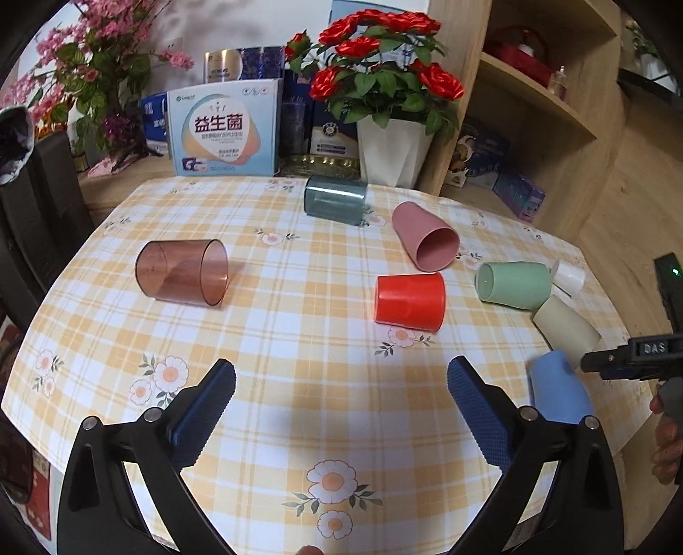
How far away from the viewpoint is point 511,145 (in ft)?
2.284

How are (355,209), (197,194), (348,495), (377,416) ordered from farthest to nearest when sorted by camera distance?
(197,194) → (355,209) → (377,416) → (348,495)

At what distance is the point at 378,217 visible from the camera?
445 mm

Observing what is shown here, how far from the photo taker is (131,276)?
27.4cm

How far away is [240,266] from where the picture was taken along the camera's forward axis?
0.316 meters

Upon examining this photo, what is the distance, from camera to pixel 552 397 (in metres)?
0.191

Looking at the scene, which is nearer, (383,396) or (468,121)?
(383,396)

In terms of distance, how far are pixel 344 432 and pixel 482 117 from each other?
3.090ft

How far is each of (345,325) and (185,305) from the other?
0.594ft

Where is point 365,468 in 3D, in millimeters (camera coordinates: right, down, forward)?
(21, 151, 175)

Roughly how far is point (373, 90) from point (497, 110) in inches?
24.40

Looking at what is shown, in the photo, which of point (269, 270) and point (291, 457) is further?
point (269, 270)

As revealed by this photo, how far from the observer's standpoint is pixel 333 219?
41.1 cm

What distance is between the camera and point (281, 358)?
0.239 m

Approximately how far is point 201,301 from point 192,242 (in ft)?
0.196

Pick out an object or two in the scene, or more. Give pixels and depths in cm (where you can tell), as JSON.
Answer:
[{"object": "dark chair", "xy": [39, 205]}, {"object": "printed box", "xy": [224, 128], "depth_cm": 48.1}, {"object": "red cup", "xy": [410, 301], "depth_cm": 24.8}, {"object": "yellow checked tablecloth", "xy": [299, 342], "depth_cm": 25.4}]

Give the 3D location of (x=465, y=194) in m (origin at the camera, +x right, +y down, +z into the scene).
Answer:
(0.372, -0.263, 0.683)

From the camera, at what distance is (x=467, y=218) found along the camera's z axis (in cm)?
50.3
